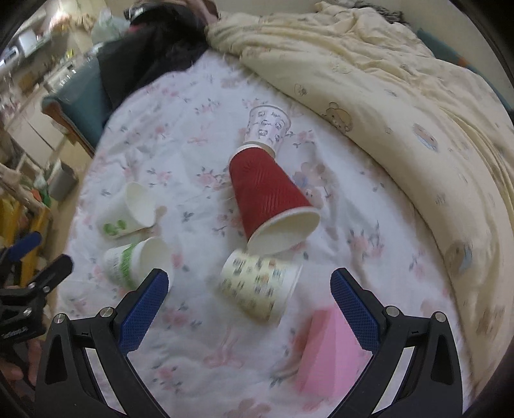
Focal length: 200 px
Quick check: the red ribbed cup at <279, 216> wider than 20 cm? Nope
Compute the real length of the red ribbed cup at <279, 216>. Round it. Approximately 13 cm
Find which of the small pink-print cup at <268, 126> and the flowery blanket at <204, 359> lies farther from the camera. The small pink-print cup
